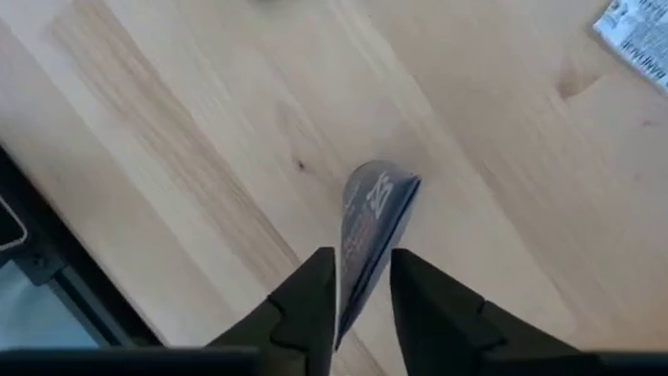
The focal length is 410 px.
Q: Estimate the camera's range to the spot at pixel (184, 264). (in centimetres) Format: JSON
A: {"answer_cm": 20.9}
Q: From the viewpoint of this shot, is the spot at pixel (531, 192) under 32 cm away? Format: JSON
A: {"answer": true}
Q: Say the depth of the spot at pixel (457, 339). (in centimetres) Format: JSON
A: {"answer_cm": 6.5}
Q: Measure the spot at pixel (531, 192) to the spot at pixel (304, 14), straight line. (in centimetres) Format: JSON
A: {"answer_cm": 13.0}
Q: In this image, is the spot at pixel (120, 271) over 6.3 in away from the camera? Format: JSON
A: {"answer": true}
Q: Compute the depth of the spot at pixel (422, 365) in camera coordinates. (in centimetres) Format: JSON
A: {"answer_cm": 8.2}
